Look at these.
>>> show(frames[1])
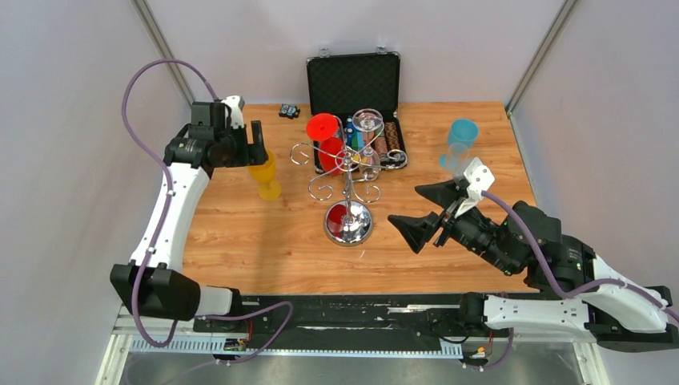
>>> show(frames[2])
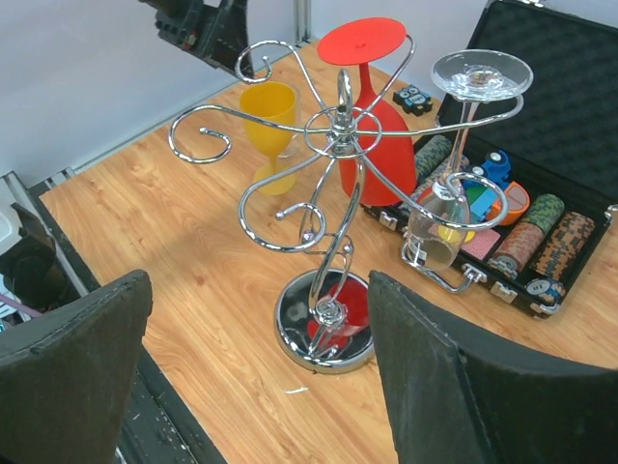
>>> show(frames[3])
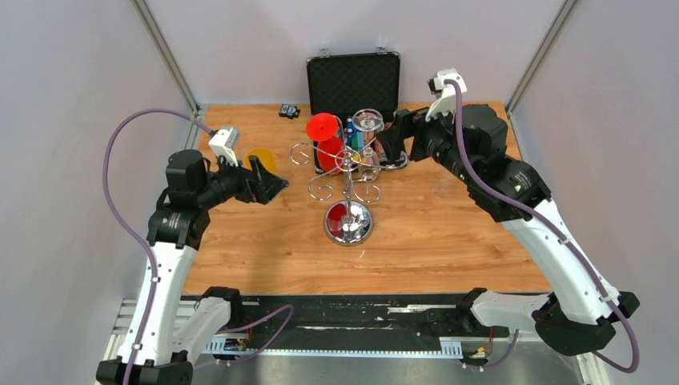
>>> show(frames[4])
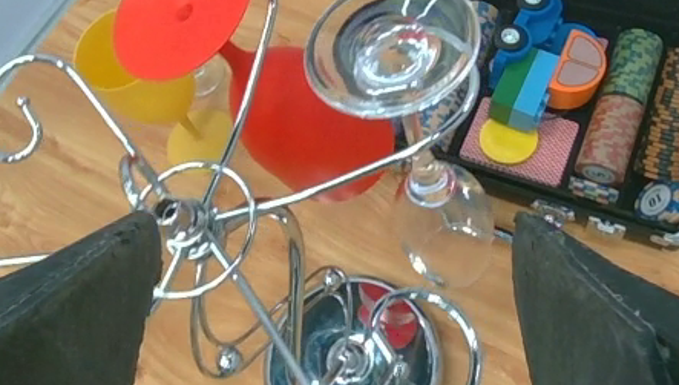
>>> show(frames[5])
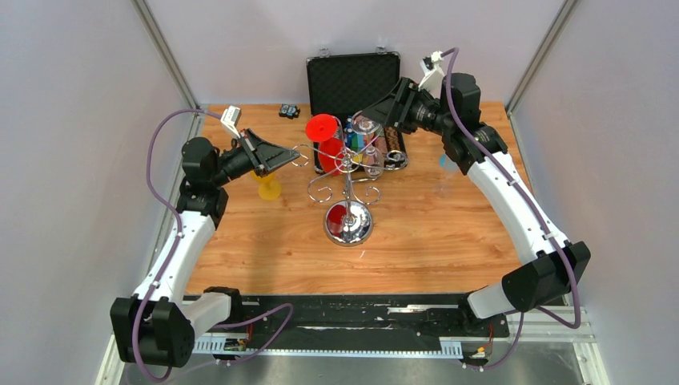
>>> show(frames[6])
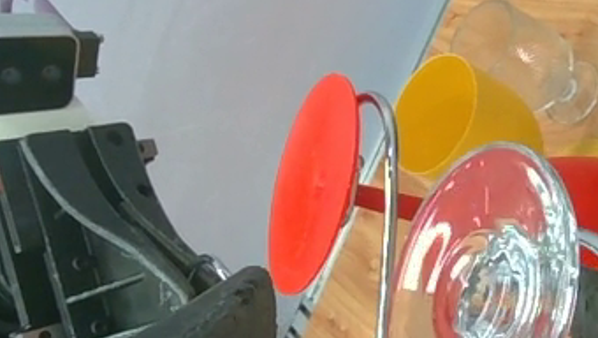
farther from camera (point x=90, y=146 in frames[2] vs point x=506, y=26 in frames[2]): Point x=90, y=146 in frames[2]
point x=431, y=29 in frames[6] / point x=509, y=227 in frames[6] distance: 75.4 cm
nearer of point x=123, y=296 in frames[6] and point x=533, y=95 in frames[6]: Point x=123, y=296 in frames[6]
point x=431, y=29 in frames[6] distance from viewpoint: 87.9 cm
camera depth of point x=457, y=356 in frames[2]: 7.7 cm
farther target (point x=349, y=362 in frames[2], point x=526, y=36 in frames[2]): Point x=526, y=36 in frames[2]
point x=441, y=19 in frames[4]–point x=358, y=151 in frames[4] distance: 15.0 cm
